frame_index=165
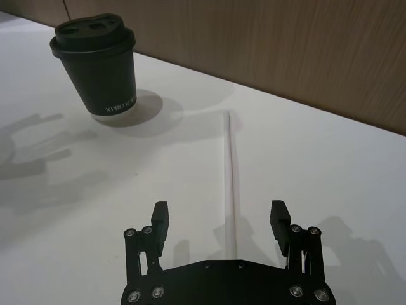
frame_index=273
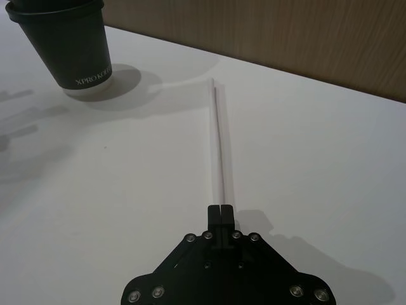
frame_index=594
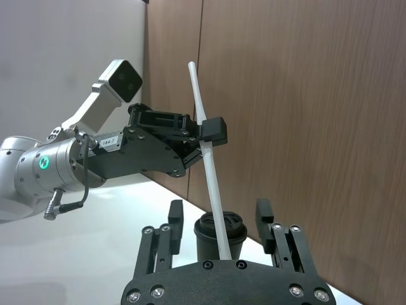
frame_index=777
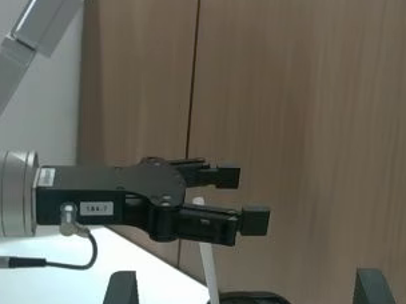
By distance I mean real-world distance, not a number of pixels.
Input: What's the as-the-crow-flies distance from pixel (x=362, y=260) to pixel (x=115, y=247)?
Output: 45 cm
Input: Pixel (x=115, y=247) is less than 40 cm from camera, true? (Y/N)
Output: N
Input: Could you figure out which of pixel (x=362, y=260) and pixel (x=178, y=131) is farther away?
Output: pixel (x=178, y=131)
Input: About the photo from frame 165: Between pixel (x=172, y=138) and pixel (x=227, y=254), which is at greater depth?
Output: pixel (x=172, y=138)
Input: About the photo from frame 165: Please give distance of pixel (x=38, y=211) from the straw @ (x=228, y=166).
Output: 18 cm
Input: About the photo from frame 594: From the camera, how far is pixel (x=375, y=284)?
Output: 39 cm
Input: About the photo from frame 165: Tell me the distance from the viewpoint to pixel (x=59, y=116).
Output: 33 cm
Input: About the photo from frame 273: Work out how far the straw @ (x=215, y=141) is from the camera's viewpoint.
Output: 24 cm
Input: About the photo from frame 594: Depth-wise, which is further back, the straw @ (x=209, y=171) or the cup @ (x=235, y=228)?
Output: the cup
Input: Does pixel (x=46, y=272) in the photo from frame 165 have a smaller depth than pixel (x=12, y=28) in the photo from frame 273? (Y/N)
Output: Y
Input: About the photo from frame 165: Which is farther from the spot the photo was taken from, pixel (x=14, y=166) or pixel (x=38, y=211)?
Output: pixel (x=14, y=166)
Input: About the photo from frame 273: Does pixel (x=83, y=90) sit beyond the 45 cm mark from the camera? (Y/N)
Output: N
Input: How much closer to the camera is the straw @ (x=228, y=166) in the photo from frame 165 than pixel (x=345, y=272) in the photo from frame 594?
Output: 16 cm
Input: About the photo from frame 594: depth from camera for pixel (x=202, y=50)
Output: 69 cm
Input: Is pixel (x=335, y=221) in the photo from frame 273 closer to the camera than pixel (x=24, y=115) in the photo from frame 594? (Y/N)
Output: Y
